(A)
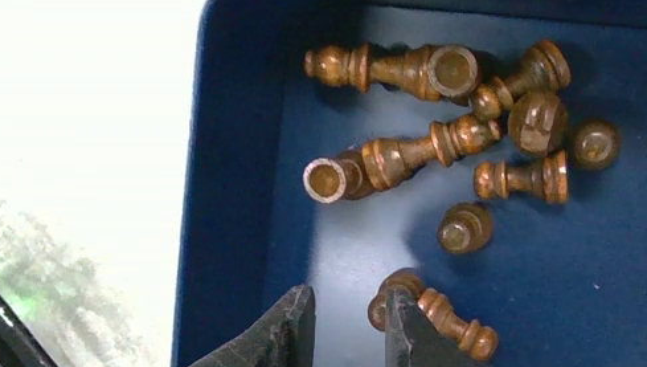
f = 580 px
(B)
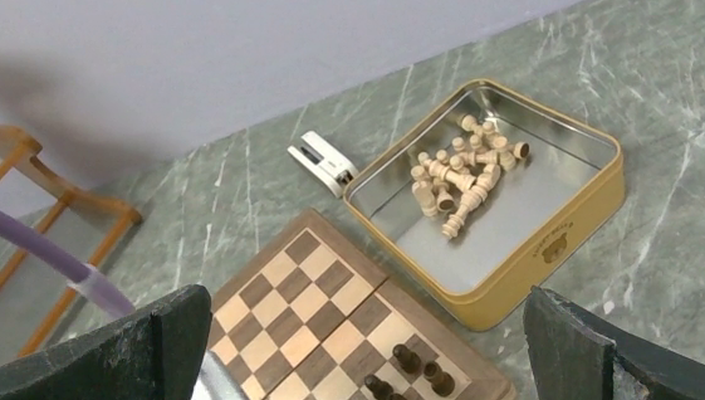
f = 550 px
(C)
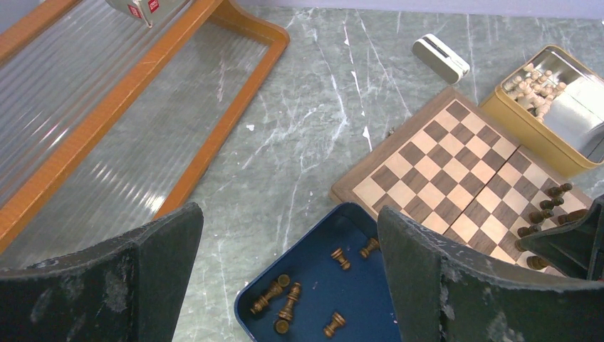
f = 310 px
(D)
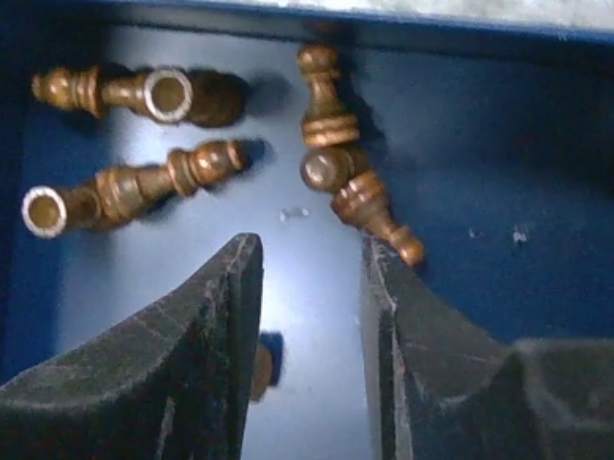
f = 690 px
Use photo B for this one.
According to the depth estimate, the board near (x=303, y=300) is 49.7 cm from the camera.
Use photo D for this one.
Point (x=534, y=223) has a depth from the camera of 18.3 cm.
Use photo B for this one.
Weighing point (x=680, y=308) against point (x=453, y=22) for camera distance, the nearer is point (x=680, y=308).
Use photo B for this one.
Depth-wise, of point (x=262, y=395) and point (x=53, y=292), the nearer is point (x=262, y=395).
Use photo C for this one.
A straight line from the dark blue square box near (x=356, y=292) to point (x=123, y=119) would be 39.9 cm long.
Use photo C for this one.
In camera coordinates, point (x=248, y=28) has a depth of 51.8 cm.
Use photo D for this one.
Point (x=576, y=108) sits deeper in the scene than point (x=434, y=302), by 7.2 cm.
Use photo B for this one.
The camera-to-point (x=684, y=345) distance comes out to 35.2 cm.
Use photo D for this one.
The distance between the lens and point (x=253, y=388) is 19.9 cm.
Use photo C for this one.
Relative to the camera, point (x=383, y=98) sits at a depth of 51.5 cm.
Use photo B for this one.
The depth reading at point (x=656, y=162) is 45.0 cm.
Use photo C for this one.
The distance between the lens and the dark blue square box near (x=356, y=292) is 37.8 cm.
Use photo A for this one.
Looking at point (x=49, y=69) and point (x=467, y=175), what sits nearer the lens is point (x=467, y=175).
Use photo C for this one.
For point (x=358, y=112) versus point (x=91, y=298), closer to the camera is point (x=91, y=298).
